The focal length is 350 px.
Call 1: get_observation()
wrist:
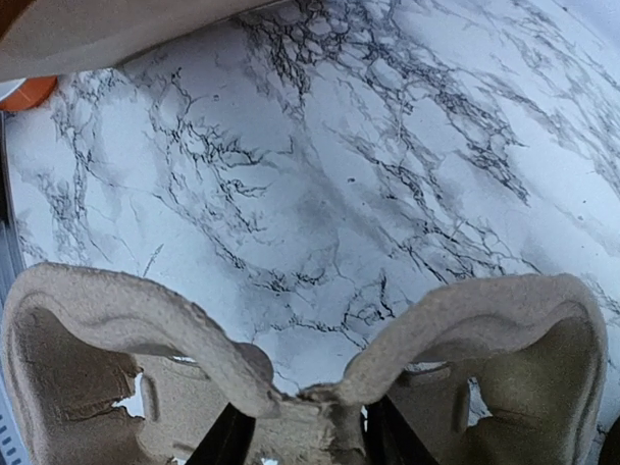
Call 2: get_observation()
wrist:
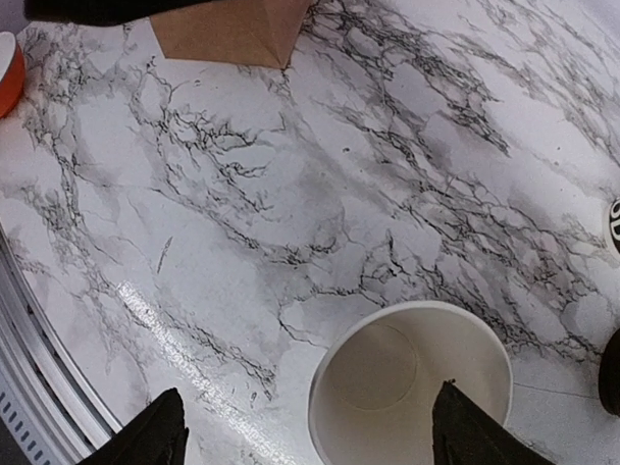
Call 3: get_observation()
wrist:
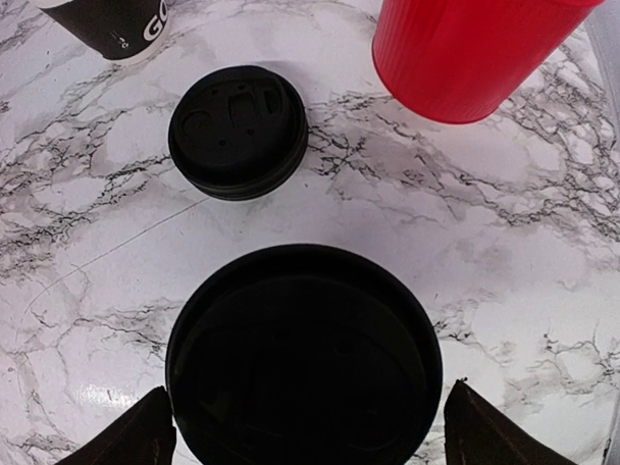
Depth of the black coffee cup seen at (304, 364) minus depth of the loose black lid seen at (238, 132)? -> -10.4 centimetres.
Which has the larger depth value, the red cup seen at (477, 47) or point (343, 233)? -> Point (343, 233).
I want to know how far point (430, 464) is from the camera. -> 19.5 centimetres.
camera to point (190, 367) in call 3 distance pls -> 9.2 centimetres.
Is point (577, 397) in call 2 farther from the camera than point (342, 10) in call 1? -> No.
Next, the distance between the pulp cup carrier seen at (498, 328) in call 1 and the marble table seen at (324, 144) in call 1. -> 22.0 centimetres.
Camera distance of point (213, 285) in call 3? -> 9.8 centimetres.
